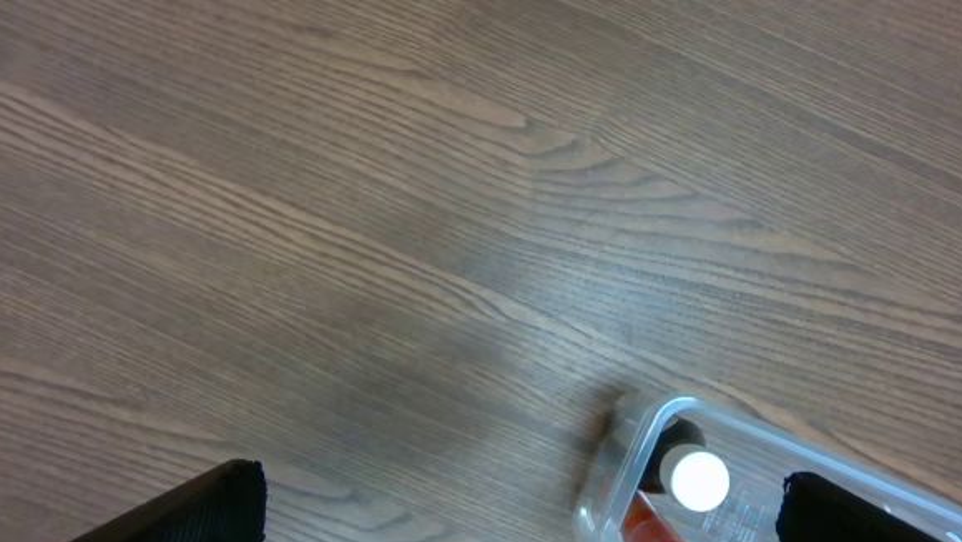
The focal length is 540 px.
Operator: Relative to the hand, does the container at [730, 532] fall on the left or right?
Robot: Looks like right.
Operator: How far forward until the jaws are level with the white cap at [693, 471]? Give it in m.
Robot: Still 0.130 m.
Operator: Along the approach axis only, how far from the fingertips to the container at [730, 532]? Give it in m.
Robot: That'd be 0.200 m.
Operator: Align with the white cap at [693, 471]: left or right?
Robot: right
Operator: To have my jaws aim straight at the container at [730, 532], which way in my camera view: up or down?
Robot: Nudge it down.
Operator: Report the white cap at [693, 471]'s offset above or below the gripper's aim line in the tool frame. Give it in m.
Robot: Go 0.119 m down.
